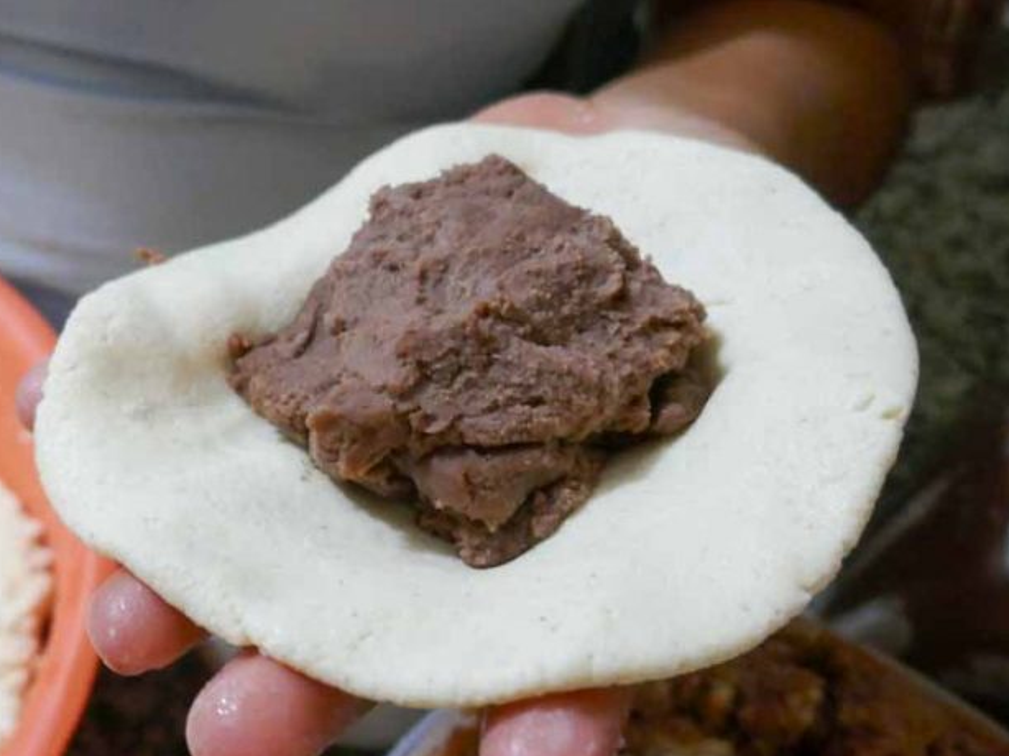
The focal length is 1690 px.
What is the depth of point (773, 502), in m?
0.257
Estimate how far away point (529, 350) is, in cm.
27.1
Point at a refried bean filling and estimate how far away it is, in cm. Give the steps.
Pixel: (479, 357)
Edges: (234, 380), (705, 337)
Apparent span = √((705 - 234)² + (380 - 337)²) = 473 px
True span ≈ 7.7 cm
Distance from the camera = focal length × true span / apparent span = 1690 × 7.7 / 473 = 27.5 cm
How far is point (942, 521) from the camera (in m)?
0.380
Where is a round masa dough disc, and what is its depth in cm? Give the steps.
Pixel: (615, 556)
Edges: (50, 495), (912, 395)
Apparent span = √((912 - 50)² + (495 - 395)²) = 868 px
True span ≈ 13.8 cm
Distance from the camera = focal length × true span / apparent span = 1690 × 13.8 / 868 = 26.9 cm
